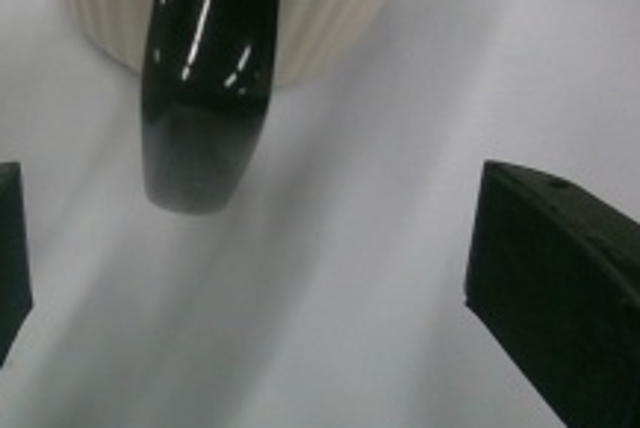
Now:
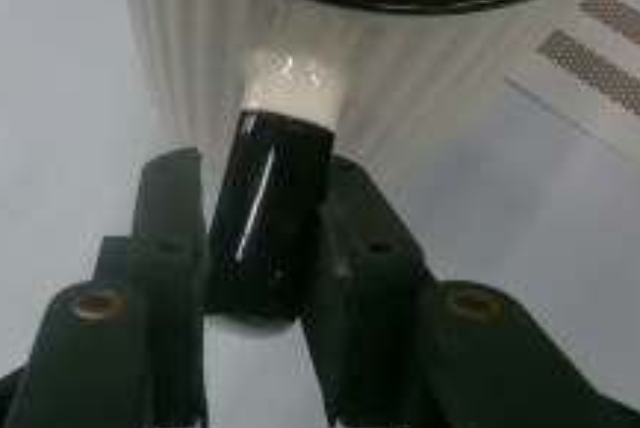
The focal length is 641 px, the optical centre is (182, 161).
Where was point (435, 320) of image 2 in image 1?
on the gripper
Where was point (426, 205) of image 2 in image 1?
out of view
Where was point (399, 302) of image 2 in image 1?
on the gripper
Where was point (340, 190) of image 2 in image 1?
on the gripper
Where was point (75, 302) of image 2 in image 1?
on the gripper
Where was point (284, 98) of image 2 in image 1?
moved
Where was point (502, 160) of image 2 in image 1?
out of view
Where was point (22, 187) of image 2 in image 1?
out of view
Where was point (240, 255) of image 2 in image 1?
on the gripper
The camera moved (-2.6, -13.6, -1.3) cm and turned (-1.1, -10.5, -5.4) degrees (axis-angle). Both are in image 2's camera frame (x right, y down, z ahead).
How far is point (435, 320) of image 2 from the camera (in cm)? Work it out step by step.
Match in image 1: it moves with the camera, so can't triangulate
Depth ≈ 6.7 cm
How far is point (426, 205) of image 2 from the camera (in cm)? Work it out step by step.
Match in image 1: out of view, so can't triangulate
Depth ≈ 19.6 cm
